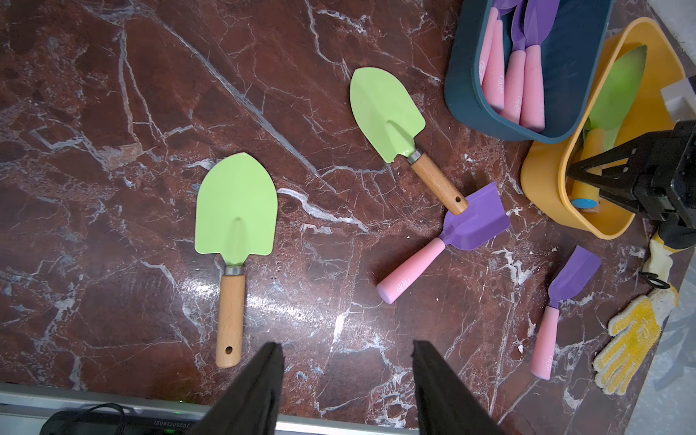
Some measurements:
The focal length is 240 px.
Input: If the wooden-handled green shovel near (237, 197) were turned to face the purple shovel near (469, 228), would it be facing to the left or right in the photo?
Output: Right.
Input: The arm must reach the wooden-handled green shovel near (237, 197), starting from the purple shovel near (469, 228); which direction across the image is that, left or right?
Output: Left.
